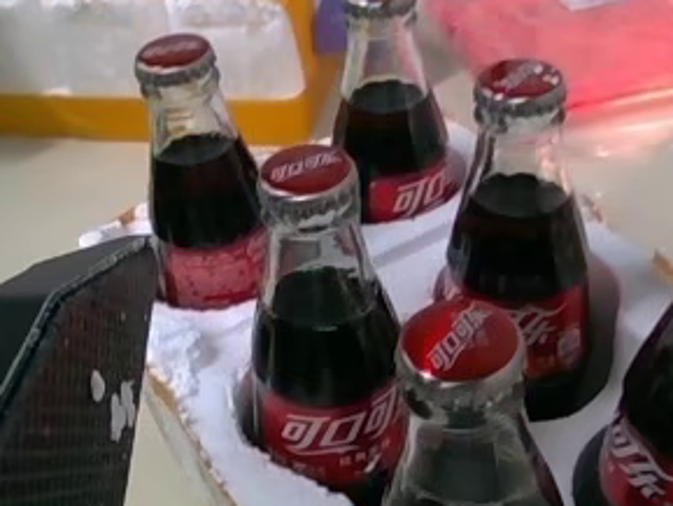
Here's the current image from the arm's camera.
Q1. For this photo, is the surface at x=194, y=239 or the surface at x=532, y=164 closer to the camera?
A1. Of the two, the surface at x=194, y=239 and the surface at x=532, y=164, the one nearest the camera is the surface at x=532, y=164.

Q2. From where this photo was taken, how far away is the surface at x=266, y=96, in centimeters?
A2. The distance between the lens and the surface at x=266, y=96 is 56.9 cm.

Q3. What's the z-distance of the surface at x=662, y=353 from the camera, in centimeters?
A3. The surface at x=662, y=353 lies at roughly 23.5 cm from the camera.

Q4. Judging from the image, how far is the surface at x=392, y=208 from the surface at x=194, y=239, in centimeters?
A4. The actual distance between the surface at x=392, y=208 and the surface at x=194, y=239 is close to 8.3 cm.

